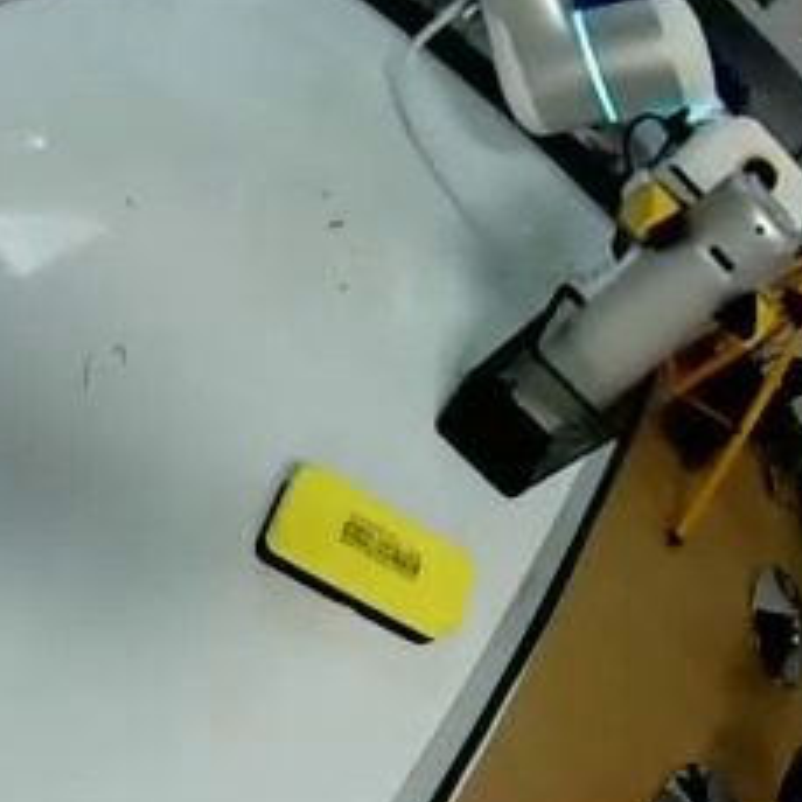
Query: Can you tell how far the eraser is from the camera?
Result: 364 mm
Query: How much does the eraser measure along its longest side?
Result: 117 mm
